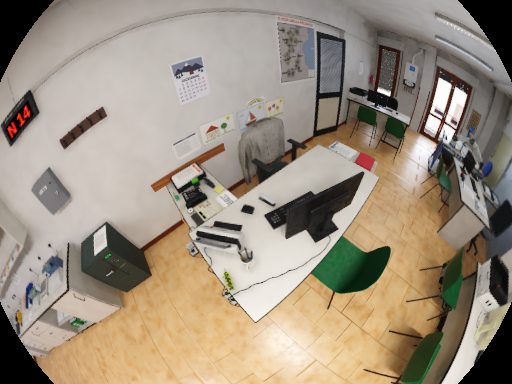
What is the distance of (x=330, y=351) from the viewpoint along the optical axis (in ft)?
3.04

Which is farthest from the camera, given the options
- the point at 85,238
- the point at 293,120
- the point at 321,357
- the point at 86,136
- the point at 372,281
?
the point at 293,120

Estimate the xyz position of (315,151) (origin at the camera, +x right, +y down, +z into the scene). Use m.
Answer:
(0.637, -0.433, 1.684)

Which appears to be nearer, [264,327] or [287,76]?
[264,327]

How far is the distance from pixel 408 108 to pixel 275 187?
5.69 meters

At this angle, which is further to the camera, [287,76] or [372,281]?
[287,76]

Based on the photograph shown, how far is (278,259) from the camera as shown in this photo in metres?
0.98

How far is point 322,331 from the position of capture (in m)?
1.09

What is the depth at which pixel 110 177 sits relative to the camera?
1158 mm

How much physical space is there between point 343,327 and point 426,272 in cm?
134.1

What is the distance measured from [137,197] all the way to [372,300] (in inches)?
105.68

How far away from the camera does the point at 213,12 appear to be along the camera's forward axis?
0.87 metres

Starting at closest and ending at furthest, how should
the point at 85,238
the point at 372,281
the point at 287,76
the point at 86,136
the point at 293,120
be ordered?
the point at 372,281
the point at 86,136
the point at 85,238
the point at 287,76
the point at 293,120

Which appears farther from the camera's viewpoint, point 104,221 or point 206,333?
point 104,221

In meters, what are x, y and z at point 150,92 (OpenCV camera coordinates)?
(-0.895, -0.844, 1.051)

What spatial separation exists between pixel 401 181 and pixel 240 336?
10.728 ft

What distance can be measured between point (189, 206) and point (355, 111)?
13.130ft

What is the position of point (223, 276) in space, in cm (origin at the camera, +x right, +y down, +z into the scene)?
(-19.5, 50.8, 91.0)

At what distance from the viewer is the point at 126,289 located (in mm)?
1386

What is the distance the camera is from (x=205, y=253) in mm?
1035

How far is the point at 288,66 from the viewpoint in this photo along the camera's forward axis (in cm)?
179.9

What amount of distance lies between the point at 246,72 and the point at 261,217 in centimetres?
154.3

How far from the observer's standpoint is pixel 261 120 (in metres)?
1.64
